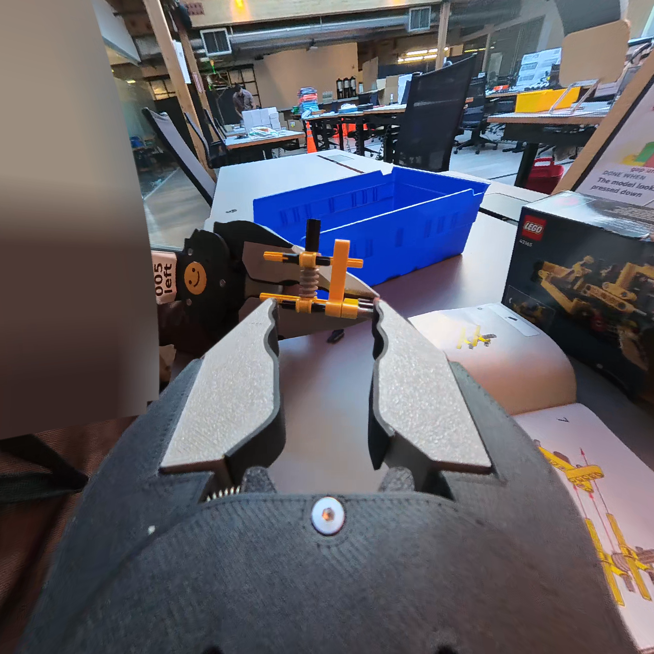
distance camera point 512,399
The distance between the lens and point 512,399 is 21.7cm.

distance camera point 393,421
The distance between the lens and point 393,421 is 7.2cm.

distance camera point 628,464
The distance between the lens and point 628,464 is 18.3cm.

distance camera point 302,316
The distance between the lens and point 302,316 is 18.0cm.

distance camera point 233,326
The distance between the lens and point 233,326 is 21.2cm.

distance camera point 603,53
The distance between the lens and point 603,53 is 134.7cm.

